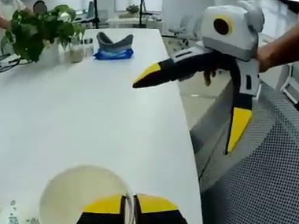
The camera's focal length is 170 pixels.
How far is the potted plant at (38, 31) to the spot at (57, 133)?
47.5 centimetres.

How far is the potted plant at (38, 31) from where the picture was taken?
49.7 centimetres.

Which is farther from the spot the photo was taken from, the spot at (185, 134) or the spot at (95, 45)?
The spot at (95, 45).

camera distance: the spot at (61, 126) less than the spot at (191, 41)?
Yes.

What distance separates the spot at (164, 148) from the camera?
31.0 centimetres.

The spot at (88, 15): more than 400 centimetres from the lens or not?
No.

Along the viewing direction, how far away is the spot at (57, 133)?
31.5 centimetres.

